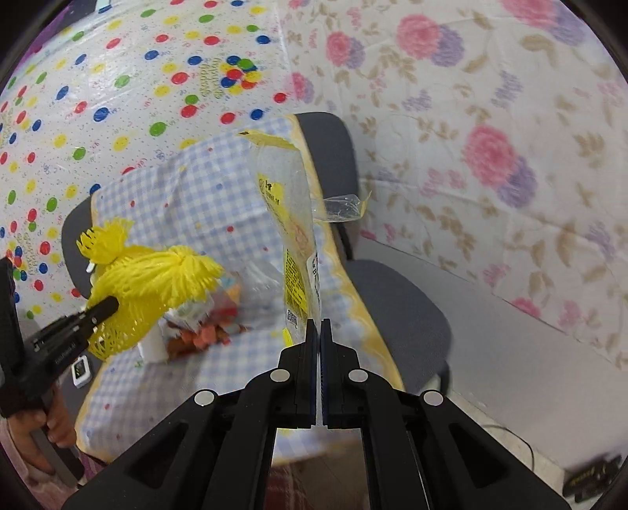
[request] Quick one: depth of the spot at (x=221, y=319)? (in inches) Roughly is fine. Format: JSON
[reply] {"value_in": 15}
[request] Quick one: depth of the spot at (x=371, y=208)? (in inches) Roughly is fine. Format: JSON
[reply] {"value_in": 26}
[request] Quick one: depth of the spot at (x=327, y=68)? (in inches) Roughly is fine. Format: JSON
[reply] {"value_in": 20}
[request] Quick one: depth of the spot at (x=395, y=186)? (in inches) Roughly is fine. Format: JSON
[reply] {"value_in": 21}
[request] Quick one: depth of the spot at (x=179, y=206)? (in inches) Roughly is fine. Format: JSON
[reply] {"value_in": 18}
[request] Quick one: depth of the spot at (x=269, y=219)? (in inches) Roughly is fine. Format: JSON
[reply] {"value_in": 20}
